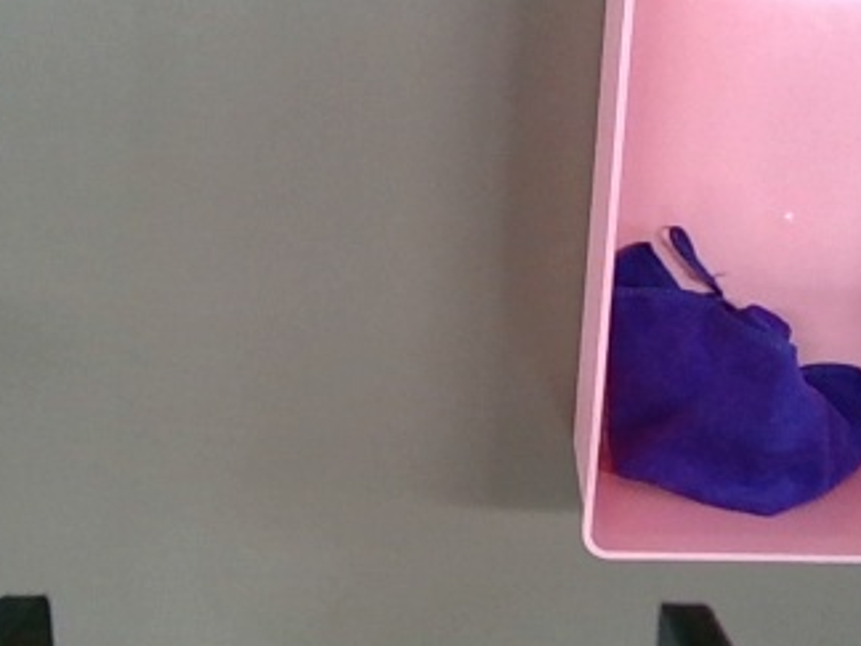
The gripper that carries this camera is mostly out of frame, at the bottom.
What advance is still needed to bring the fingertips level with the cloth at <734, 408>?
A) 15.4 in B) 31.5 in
A
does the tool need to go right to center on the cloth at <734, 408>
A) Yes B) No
A
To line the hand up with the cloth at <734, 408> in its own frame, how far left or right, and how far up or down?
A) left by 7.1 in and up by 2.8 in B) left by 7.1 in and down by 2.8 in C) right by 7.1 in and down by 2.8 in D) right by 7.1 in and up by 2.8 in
C
